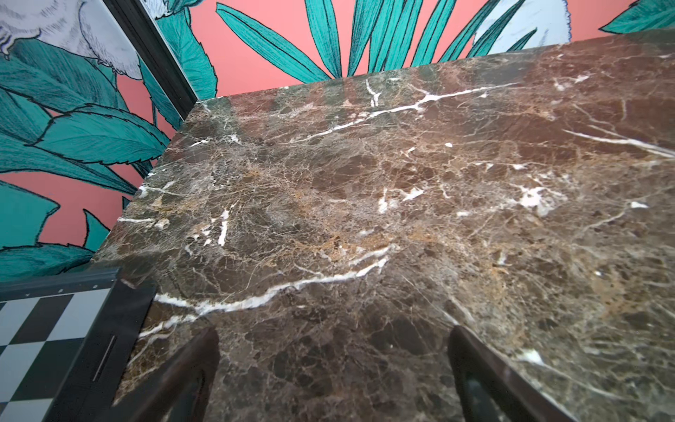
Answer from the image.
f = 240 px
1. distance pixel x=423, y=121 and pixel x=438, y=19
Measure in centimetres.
About 17.9 cm
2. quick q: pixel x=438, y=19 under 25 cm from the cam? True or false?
False
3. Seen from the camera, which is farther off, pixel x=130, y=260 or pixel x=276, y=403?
Pixel x=130, y=260
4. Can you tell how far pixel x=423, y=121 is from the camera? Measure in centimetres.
About 27.0 cm
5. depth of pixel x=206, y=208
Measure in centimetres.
About 24.4 cm
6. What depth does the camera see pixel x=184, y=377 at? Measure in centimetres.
About 7.4 cm
